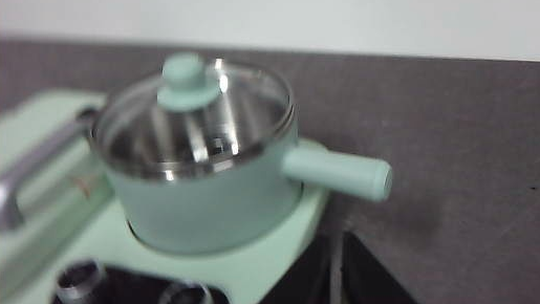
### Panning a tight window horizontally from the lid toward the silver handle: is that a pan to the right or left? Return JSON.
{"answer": "left"}

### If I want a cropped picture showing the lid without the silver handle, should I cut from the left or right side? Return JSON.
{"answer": "left"}

